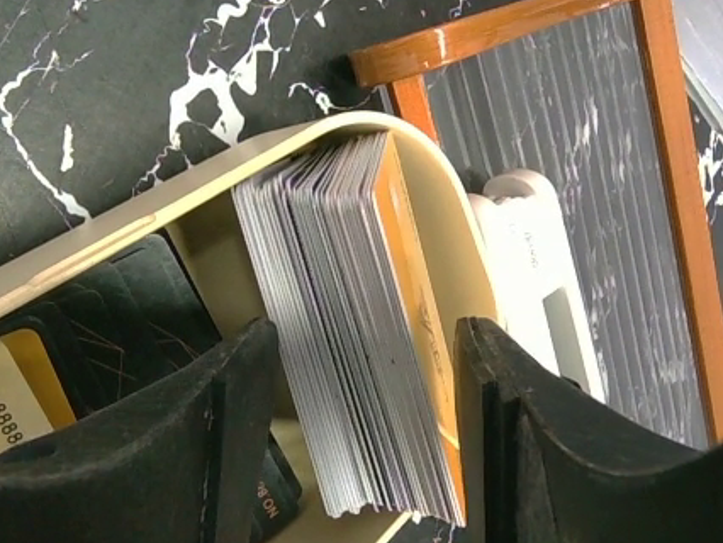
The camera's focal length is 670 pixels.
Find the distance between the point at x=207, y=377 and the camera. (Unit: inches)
Around 4.1 in
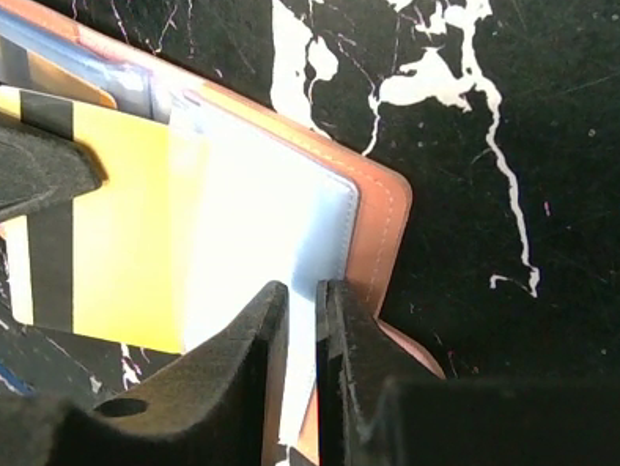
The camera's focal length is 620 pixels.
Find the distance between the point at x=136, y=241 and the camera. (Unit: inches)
Around 7.0 in
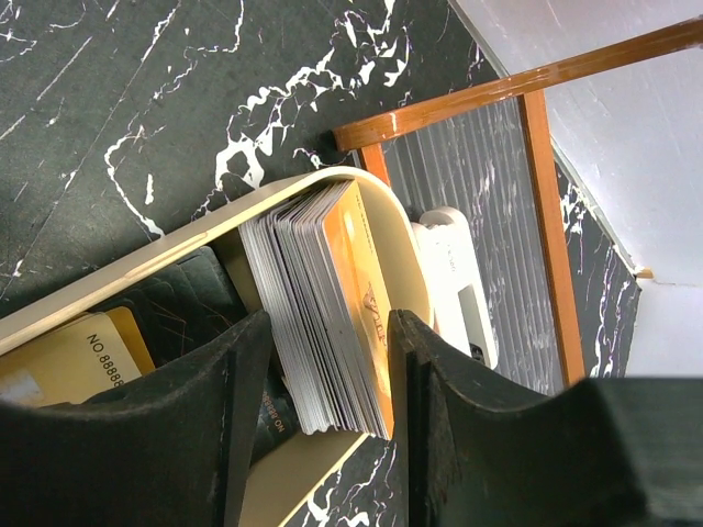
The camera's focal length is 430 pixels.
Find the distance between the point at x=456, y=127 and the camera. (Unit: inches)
Around 10.8 in
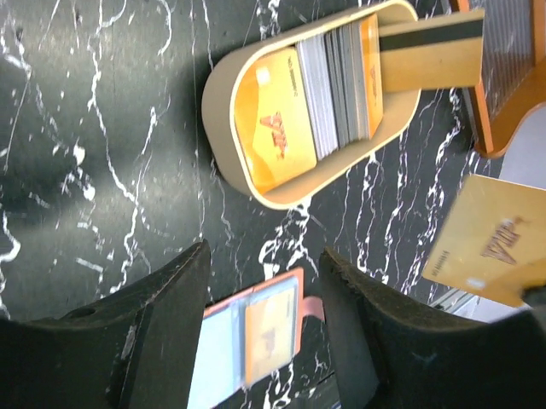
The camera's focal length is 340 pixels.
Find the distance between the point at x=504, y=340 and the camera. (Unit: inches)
Around 1.4 in
